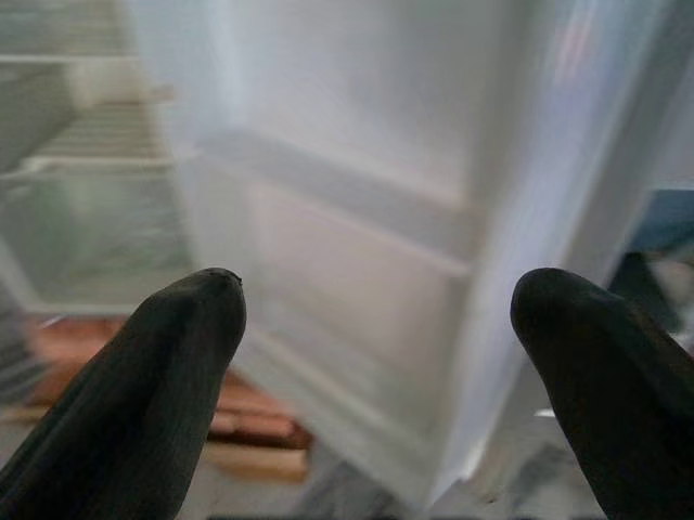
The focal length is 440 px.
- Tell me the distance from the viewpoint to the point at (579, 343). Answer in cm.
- Somewhere near 7.8cm.
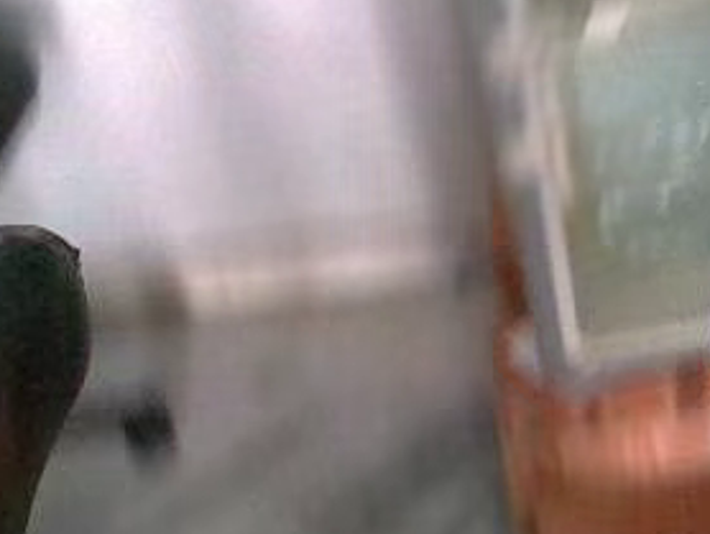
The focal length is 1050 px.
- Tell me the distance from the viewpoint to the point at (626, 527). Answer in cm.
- Somewhere near 91.9cm.
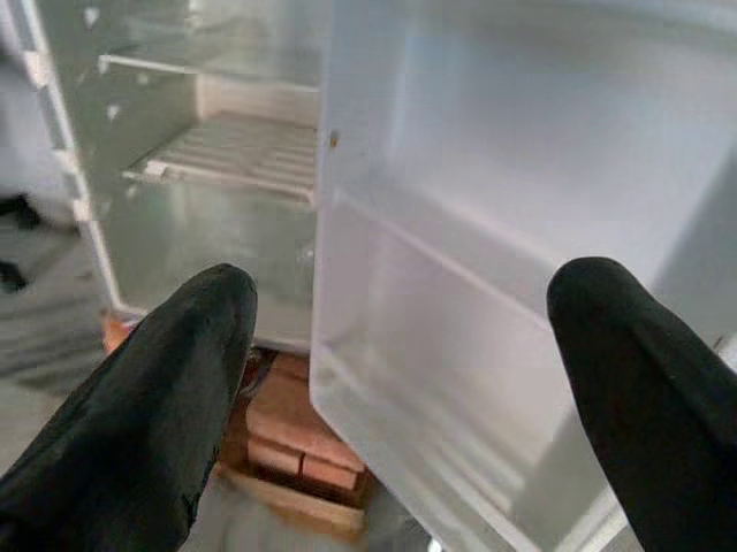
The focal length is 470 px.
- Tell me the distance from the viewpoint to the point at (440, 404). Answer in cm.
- Somewhere near 54.5cm.
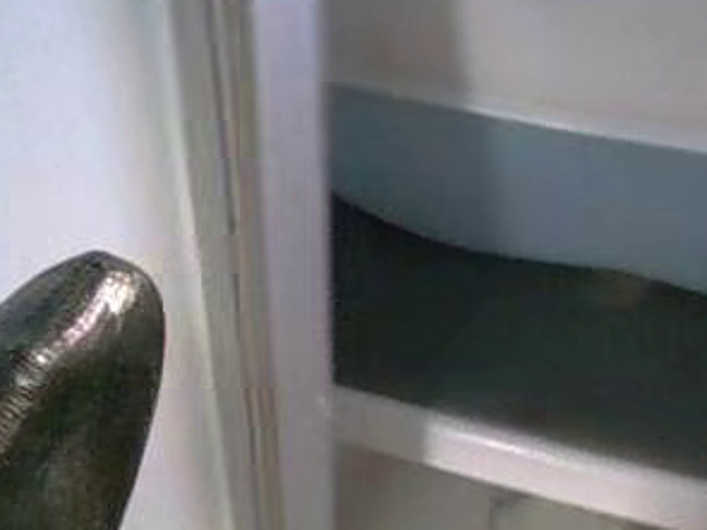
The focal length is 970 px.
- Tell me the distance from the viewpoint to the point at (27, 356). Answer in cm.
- Somewhere near 7.8cm.
